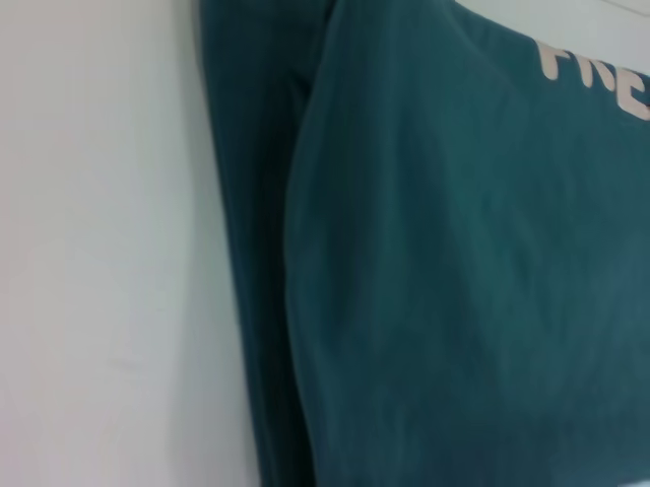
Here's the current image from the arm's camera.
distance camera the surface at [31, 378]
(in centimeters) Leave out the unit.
18
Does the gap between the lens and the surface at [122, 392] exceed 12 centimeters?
yep
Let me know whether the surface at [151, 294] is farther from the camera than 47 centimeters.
nope
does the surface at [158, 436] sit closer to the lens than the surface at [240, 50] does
yep
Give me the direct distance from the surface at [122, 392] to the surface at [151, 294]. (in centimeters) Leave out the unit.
3
